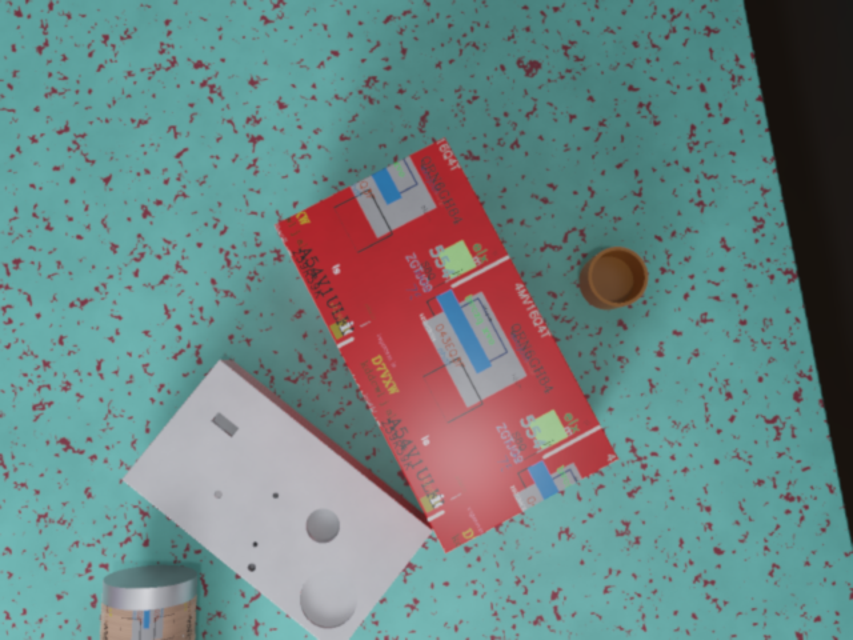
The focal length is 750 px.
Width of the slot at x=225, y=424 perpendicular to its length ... 0.9 centimeters
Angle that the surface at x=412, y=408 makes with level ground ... 0°
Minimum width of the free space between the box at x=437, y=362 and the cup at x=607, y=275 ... 5.9 centimeters
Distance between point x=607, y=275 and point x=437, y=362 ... 19.1 centimeters
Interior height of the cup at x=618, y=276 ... 2.9 centimeters
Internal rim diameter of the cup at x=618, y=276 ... 4.2 centimeters
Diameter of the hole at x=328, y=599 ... 4.4 centimeters
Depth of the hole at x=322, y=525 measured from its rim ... 0.9 centimeters
